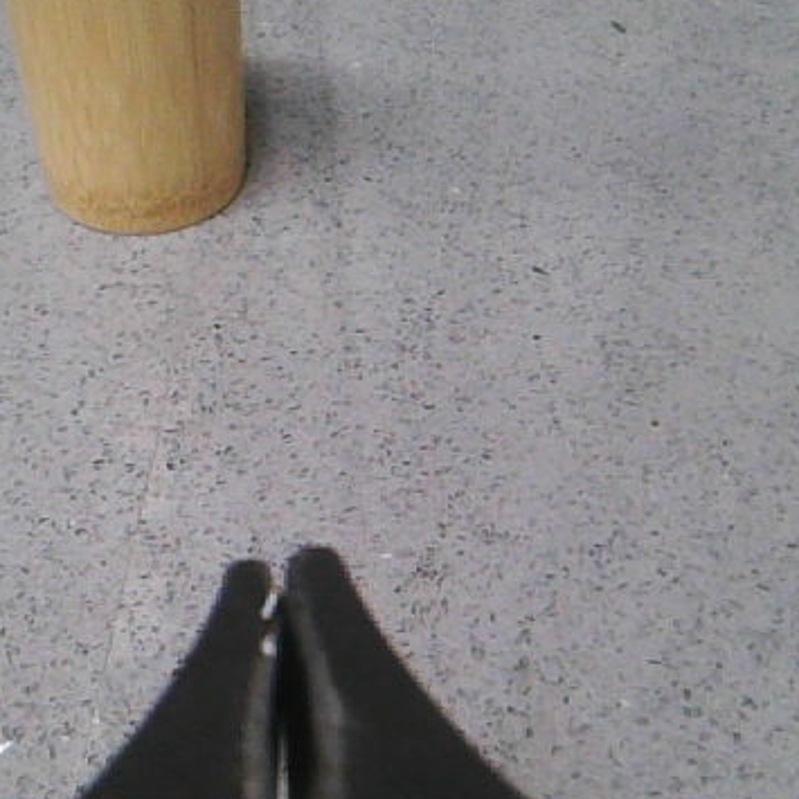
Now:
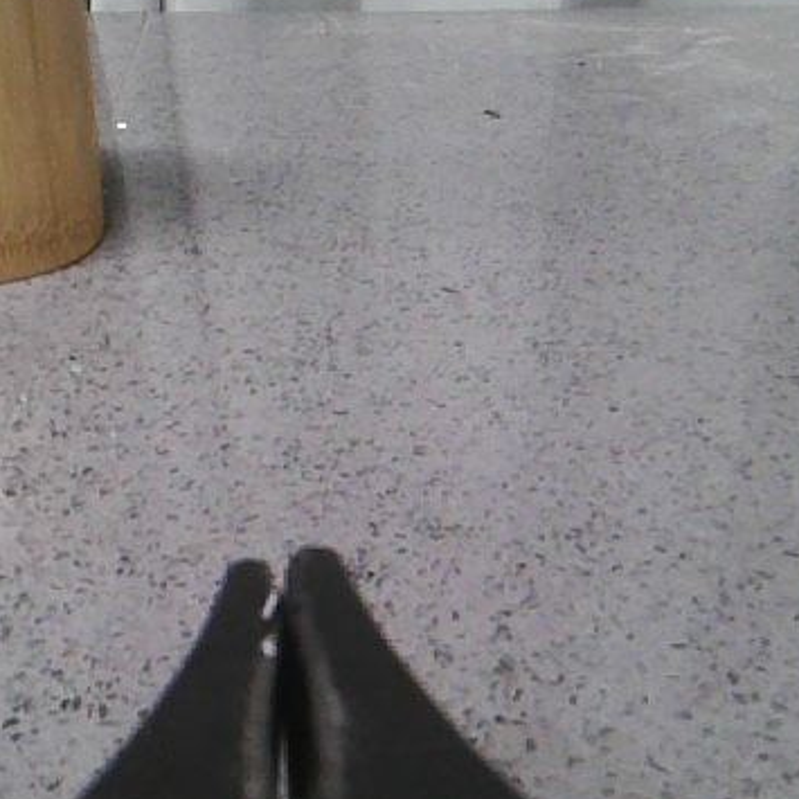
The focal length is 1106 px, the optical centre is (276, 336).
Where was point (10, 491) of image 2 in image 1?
[170, 464]
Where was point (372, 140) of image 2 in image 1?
[496, 59]
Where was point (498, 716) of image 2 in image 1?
[510, 707]
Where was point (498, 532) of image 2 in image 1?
[537, 542]
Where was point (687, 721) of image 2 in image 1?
[644, 726]
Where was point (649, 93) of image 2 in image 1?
[782, 4]
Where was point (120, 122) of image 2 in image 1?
[262, 20]
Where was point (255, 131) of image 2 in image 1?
[387, 39]
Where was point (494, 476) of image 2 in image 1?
[543, 486]
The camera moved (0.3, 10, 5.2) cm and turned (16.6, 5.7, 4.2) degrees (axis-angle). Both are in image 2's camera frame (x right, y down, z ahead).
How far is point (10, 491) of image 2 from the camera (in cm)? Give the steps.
Match in image 1: (170, 464)
Lens distortion: small
With the camera's turn undone = (170, 464) rotated by (-16.6, -5.7, -4.2) degrees = (67, 828)
Disparity in y = 828 - 491 = 337 px
Pixels from centre = 828 - 336 = 492 px
Depth = (focal length · move down - pixels from centre · move ahead) / disparity = (1106 · 10 - 492 · 5.2) / 337 = (11060 - 2558.4) / 337 = 8501.6 / 337 = 25.2 cm
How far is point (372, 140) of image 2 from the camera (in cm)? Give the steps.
Match in image 1: (496, 59)
Lens distortion: small
With the camera's turn undone = (496, 59) rotated by (-16.6, -5.7, -4.2) degrees = (370, 376)
Disparity in y = 376 - 140 = 236 px
Pixels from centre = 376 - 336 = 40 px
Depth = (focal length · move down - pixels from centre · move ahead) / disparity = (1106 · 10 - 40 · 5.2) / 236 = (11060 - 208) / 236 = 10852 / 236 = 46.0 cm
